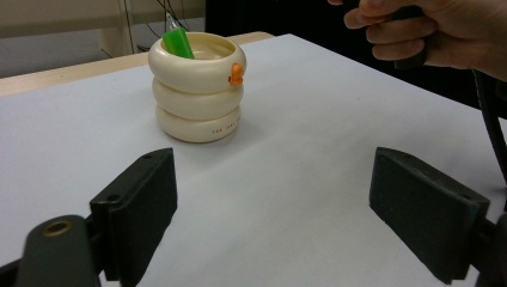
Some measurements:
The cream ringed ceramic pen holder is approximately 9.5 cm in width.
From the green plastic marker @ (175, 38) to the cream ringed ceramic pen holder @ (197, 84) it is 6.2 cm.
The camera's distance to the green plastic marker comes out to 26.7 cm.
